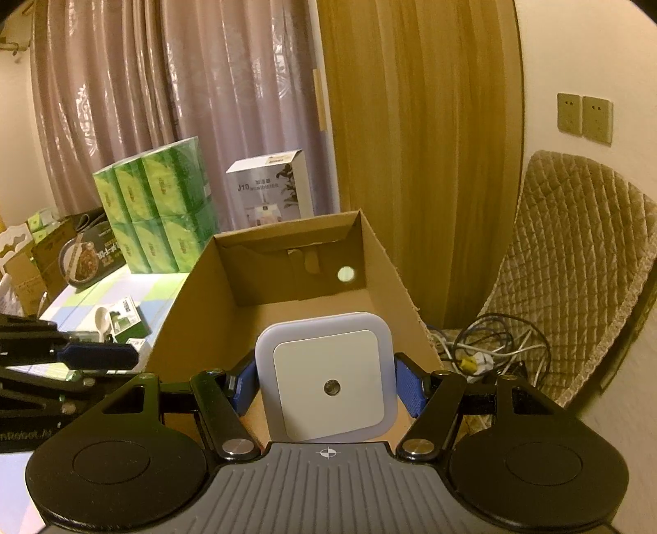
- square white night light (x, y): (x=327, y=380)
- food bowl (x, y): food bowl not visible
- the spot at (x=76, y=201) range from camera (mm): 1479
